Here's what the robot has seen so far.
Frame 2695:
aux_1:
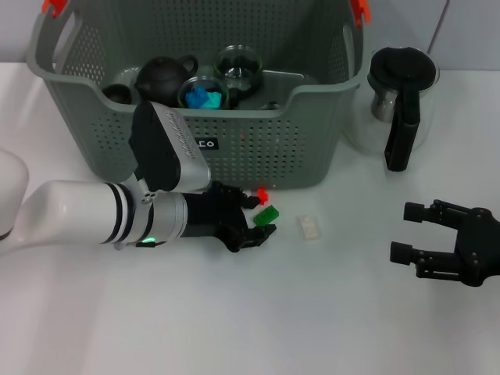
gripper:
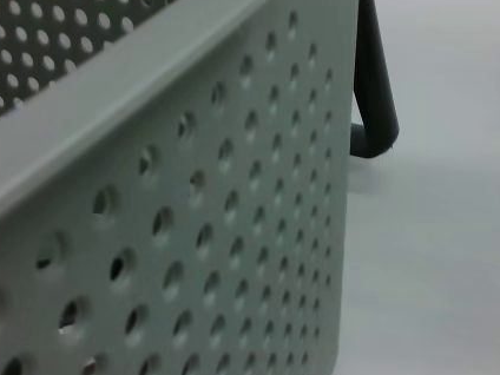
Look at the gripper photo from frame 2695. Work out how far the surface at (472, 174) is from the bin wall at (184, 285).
approximately 249mm
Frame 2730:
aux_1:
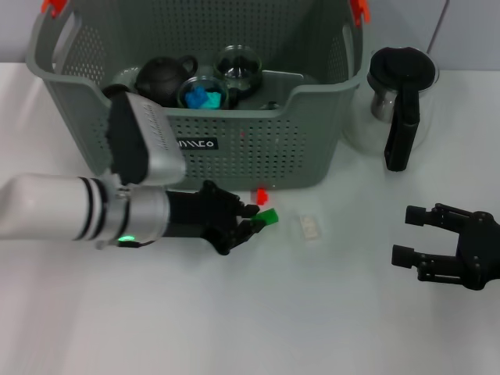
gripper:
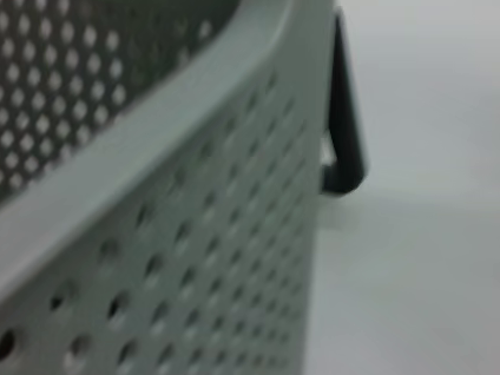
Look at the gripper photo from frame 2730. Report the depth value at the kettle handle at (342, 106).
approximately 313mm
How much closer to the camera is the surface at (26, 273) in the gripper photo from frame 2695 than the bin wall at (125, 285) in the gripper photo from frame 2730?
32mm
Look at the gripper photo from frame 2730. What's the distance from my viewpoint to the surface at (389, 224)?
approximately 346mm
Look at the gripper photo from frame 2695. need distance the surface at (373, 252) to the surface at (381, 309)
approximately 32mm
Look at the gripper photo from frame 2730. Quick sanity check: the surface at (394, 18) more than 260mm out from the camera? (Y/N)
Y
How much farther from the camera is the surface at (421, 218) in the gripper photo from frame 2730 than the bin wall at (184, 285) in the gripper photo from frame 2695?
236mm
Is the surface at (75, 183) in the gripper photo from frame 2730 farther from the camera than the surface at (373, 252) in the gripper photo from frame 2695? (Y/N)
N
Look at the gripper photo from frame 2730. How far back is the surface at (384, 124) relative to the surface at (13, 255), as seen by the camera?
approximately 354mm
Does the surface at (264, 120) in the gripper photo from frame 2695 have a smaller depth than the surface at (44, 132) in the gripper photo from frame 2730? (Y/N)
Y
